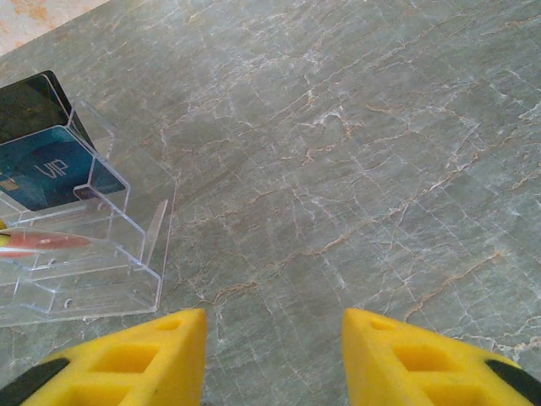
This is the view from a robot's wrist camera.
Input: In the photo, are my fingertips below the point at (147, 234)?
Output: Yes.
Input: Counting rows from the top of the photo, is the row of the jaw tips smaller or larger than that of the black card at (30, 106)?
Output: The row number is larger for the jaw tips.
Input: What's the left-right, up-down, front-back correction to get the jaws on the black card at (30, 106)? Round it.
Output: 14 cm to the left, 4 cm up and 13 cm forward from the fingertips.
